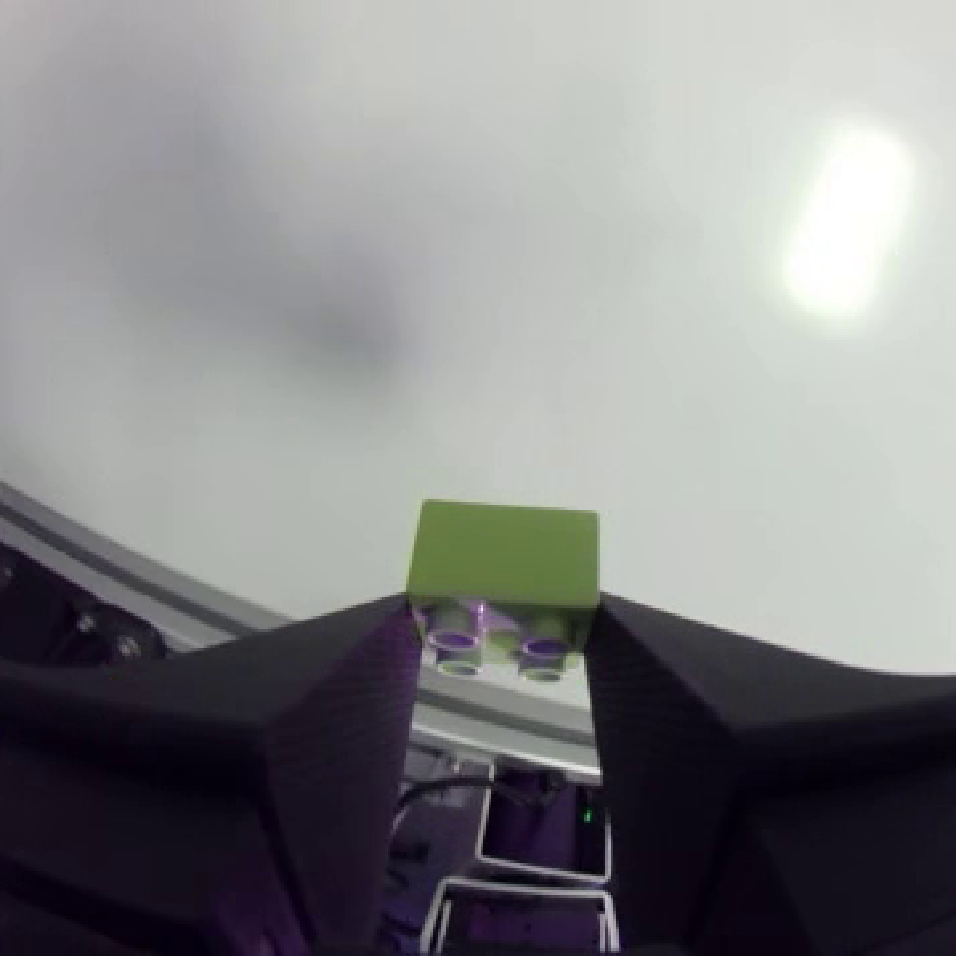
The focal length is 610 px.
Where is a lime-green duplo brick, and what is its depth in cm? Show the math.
Location: (505, 561)
Edge pixels: (408, 583), (598, 598)
Apparent size = sqrt((598 - 408)^2 + (598 - 583)^2) = 191 px
True size: about 3.2 cm
Depth = focal length * true size / apparent size = 610 * 3.2 / 191 = 10.2 cm
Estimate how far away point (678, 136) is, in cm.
17.1
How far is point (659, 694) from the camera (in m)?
0.065
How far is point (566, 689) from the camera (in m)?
0.298
